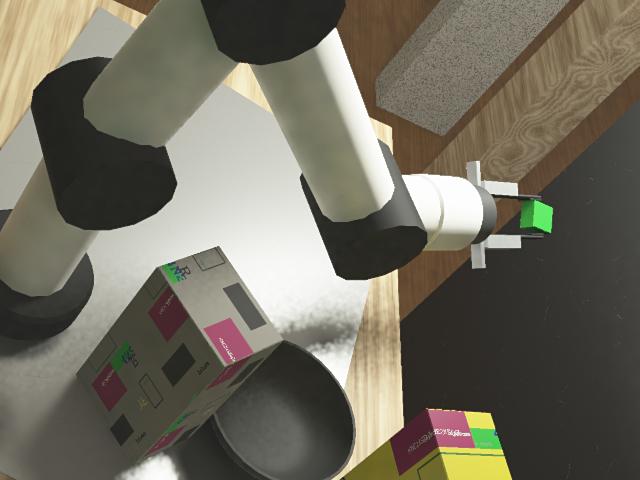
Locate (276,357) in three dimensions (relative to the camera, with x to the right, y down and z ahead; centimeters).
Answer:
(-4.1, 11.1, 106.5)

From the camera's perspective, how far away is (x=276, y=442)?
1.032m

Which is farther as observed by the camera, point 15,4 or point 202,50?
point 15,4

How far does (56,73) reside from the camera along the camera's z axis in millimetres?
842

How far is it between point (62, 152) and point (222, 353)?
0.619 ft

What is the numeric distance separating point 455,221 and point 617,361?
1.052 ft

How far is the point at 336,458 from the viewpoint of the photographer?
1.028 meters

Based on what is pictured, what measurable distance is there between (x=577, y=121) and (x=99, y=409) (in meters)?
1.905

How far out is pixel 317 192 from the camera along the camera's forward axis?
3.132 ft

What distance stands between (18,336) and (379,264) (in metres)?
0.324

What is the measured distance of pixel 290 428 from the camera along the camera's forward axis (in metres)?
1.051

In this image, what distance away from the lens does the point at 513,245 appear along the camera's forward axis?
3.854 feet

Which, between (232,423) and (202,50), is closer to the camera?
(202,50)

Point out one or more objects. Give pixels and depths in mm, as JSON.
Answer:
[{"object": "bowl", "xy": [288, 419], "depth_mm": 1056}]

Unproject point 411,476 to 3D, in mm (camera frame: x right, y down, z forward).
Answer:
(74, 190, 904)

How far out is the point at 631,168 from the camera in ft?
4.481

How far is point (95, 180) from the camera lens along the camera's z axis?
81.0cm
